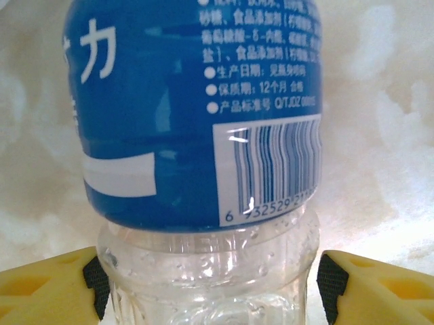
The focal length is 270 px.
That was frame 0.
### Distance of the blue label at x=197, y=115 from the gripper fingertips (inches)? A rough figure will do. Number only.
2

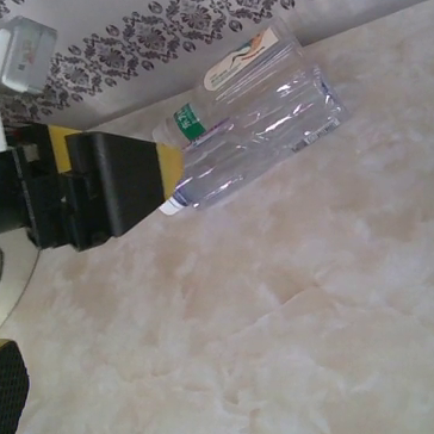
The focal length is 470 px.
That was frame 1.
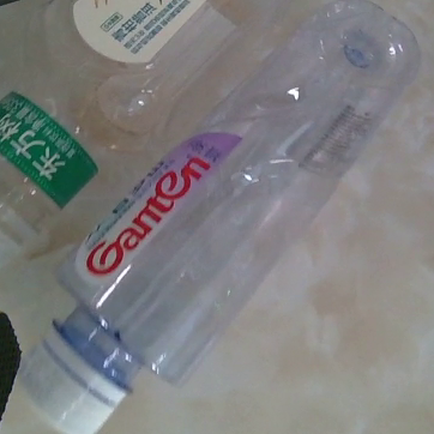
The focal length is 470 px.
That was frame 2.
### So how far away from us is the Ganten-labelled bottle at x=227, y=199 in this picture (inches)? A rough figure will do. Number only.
6

